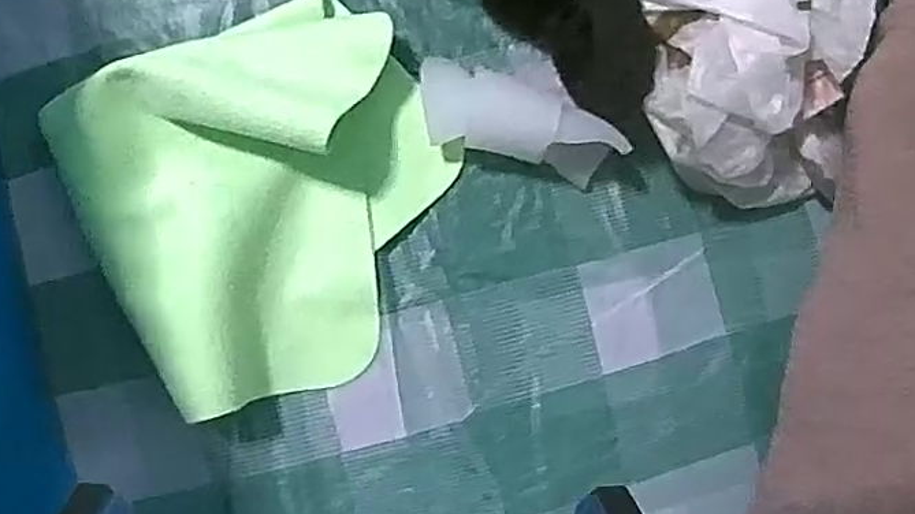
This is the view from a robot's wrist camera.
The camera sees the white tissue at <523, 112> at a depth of 19.6 cm.
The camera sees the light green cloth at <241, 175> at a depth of 20.2 cm.
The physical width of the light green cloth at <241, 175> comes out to 8.8 cm.
